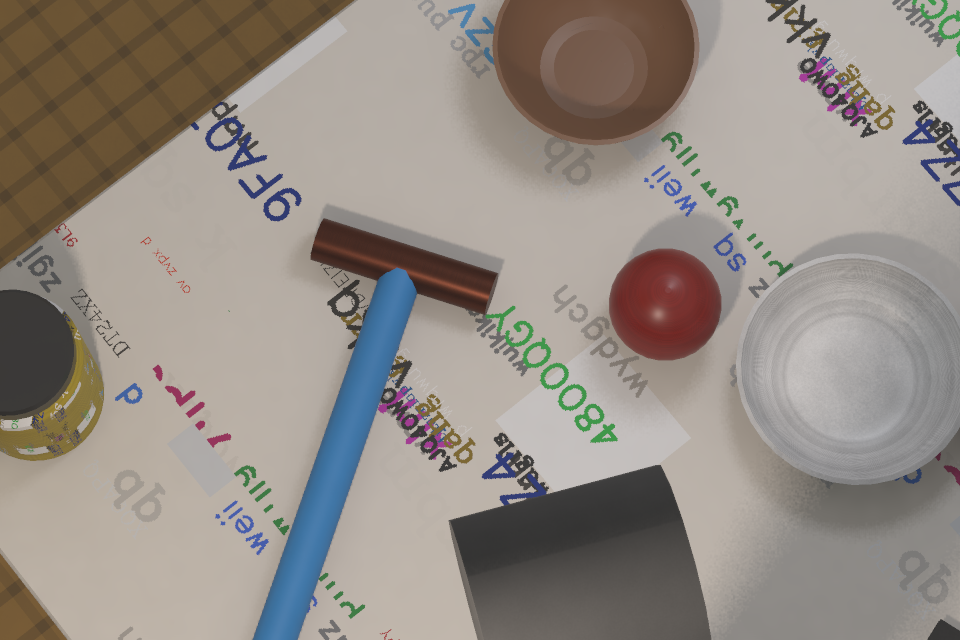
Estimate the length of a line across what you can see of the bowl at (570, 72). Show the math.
Real size ≈ 11.9 cm
Opposite edges: (496, 72), (695, 72)
Size in the image = 695 - 496 = 199 px
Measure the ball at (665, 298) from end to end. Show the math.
Real size ≈ 6.6 cm
Opposite edges: (665, 248), (665, 360)
Size in the image = 360 - 248 = 112 px
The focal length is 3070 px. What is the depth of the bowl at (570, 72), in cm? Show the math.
Depth = focal length * real size / size in the image = 3070 * 11.9 / 199 = 183.6 cm
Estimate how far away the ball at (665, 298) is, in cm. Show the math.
Depth = focal length * real size / size in the image = 3070 * 6.6 / 112 = 180.9 cm
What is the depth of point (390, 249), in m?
1.829
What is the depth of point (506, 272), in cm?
185.2
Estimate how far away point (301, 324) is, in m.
1.845
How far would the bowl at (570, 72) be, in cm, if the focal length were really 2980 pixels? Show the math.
Depth = focal length * real size / size in the image = 2980 * 11.9 / 199 = 178.2 cm
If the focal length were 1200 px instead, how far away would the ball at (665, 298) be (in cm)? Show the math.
Depth = focal length * real size / size in the image = 1200 * 6.6 / 112 = 70.7 cm
